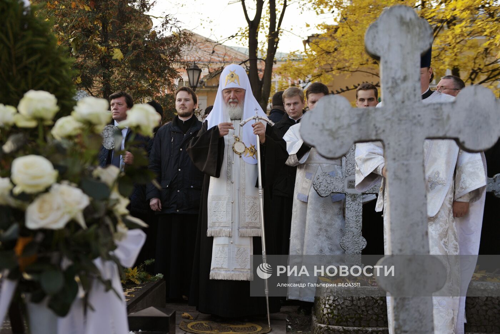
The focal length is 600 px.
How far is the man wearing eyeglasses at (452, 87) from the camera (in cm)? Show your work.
Endpoints: (439, 80), (464, 87)
Real size ~ 28.2 cm
Apparent size = sqrt((464 - 439)**2 + (87 - 80)**2) = 26 px
Depth = focal length * real size / apparent size = 600 * 28.2 / 26 = 650.8 cm
